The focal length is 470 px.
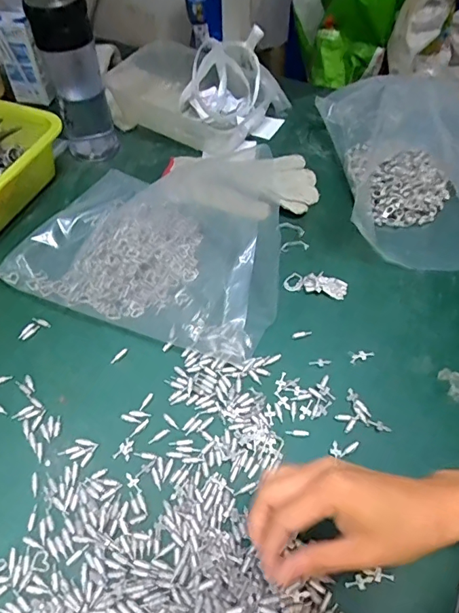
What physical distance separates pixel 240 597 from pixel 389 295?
1.075 feet

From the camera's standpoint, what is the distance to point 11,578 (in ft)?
1.063

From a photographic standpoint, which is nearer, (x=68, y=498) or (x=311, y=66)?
(x=68, y=498)

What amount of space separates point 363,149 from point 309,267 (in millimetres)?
230

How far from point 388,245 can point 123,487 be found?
1.262 ft

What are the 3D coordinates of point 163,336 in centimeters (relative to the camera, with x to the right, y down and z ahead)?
(-6.5, 3.2, 46.5)

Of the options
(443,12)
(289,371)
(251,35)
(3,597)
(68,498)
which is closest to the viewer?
(3,597)

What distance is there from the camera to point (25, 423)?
407 mm

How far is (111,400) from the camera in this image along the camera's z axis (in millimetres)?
423

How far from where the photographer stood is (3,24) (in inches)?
28.07

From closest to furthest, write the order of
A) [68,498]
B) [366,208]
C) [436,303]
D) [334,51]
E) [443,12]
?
[68,498] < [436,303] < [366,208] < [443,12] < [334,51]

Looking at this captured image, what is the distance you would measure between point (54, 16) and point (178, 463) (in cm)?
51.4

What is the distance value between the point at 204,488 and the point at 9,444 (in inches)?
6.95

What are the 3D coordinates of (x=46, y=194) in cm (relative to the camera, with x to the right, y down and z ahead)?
(-23.1, -13.7, 60.7)

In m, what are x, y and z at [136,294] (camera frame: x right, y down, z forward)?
(-0.098, -0.010, 0.496)

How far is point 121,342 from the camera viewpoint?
0.466m

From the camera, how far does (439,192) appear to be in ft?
1.931

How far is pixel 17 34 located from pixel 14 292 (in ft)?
1.419

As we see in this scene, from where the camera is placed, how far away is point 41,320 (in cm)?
48.4

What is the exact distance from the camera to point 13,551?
0.336 meters

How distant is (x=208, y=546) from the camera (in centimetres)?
32.7

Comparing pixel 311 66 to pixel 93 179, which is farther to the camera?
pixel 311 66

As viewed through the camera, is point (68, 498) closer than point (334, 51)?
Yes
